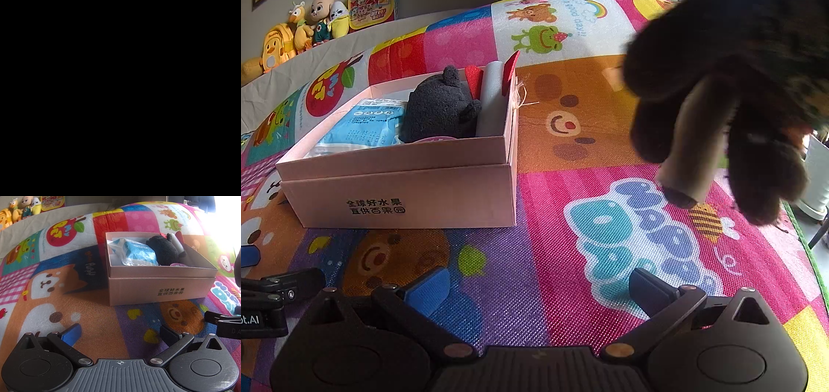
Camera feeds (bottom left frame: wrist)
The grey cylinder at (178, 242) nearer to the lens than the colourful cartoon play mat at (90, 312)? No.
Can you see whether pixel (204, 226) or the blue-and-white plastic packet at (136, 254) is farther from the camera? Pixel (204, 226).
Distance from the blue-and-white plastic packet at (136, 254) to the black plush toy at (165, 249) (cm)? 8 centimetres.
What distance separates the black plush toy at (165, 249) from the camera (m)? 0.23 metres.
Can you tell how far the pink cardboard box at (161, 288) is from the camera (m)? 0.18 metres.
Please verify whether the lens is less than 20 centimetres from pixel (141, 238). No.
